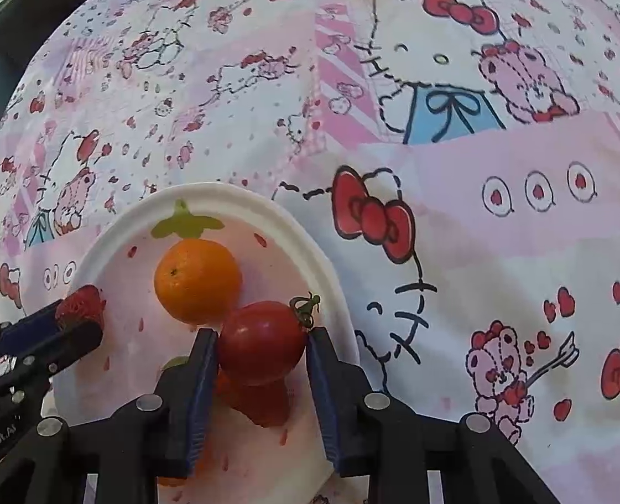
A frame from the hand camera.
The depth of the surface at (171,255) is 15.7 cm.
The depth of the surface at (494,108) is 13.9 cm.
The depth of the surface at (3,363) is 21.5 cm.
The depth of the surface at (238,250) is 17.6 cm.
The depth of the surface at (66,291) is 20.7 cm.
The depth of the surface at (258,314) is 11.7 cm.
